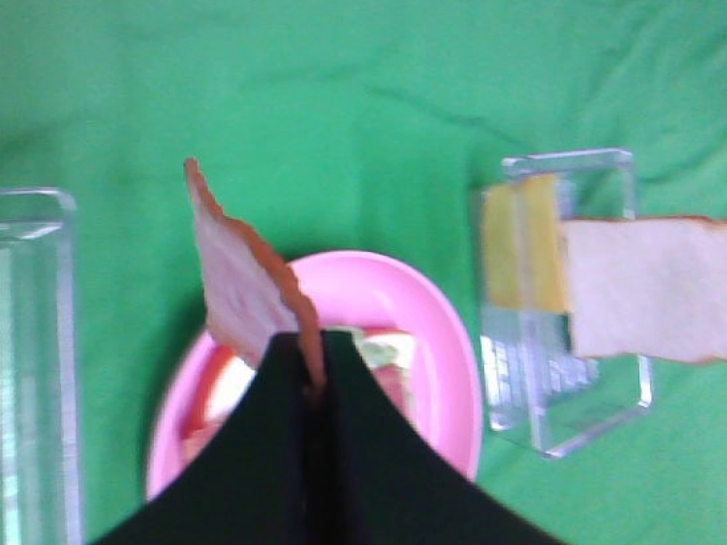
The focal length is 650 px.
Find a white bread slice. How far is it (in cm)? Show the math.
Pixel: (649, 279)
Edges: (647, 218), (647, 354)
Size in pixels = 354 − 218 = 136 px
Physical size ≈ 9.8 cm
Distance = focal length × physical size ÷ size in pixels = 650 × 9.8 ÷ 136 = 46.8 cm
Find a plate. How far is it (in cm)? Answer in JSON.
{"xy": [366, 289], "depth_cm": 38.5}
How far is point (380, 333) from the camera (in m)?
0.382
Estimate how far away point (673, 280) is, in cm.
45.3
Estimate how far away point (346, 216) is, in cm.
39.9
